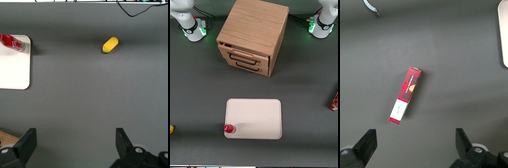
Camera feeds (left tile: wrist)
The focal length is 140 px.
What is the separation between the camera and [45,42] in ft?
2.17

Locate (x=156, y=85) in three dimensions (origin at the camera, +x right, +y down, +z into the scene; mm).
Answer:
(356, 10, 659)

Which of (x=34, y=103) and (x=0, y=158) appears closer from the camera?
(x=0, y=158)

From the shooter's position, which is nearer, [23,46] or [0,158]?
[0,158]

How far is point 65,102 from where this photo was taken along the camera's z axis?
67.1cm

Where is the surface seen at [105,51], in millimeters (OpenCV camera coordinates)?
(101, -150, 634)

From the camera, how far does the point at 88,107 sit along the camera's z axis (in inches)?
26.36

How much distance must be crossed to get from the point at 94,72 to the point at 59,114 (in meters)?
0.27

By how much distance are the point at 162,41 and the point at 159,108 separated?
0.33 metres

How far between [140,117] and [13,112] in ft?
2.10

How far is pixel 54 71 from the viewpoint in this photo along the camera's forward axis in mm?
666

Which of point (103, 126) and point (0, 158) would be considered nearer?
point (0, 158)

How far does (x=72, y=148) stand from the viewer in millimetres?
680

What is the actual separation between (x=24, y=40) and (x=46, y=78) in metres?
0.21

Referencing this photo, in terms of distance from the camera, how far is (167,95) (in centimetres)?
66.0

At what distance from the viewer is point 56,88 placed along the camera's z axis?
0.67 m

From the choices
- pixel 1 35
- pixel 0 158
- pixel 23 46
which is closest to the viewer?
pixel 0 158

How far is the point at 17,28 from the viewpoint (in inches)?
26.03

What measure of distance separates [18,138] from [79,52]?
1.726 feet

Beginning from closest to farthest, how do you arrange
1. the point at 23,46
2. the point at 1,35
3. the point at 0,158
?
1. the point at 0,158
2. the point at 1,35
3. the point at 23,46

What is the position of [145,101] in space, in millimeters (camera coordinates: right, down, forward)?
(304, 89, 663)

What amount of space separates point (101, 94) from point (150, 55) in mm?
305

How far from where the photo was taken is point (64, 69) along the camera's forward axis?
2.180 ft
